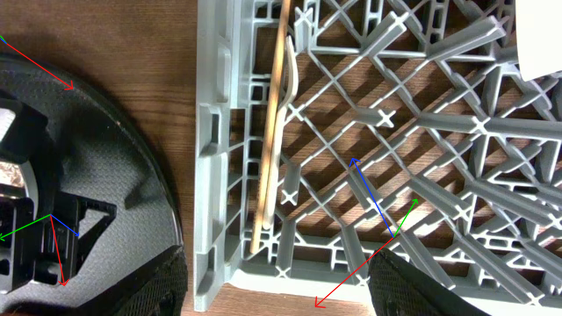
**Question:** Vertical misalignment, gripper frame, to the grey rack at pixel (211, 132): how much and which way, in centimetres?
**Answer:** Up: 0.8 cm.

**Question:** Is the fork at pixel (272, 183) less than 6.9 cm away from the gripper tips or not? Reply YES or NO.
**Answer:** NO.

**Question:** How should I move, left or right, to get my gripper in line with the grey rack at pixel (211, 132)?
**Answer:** Left.

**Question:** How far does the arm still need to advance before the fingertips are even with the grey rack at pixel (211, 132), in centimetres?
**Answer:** 10.8 cm.

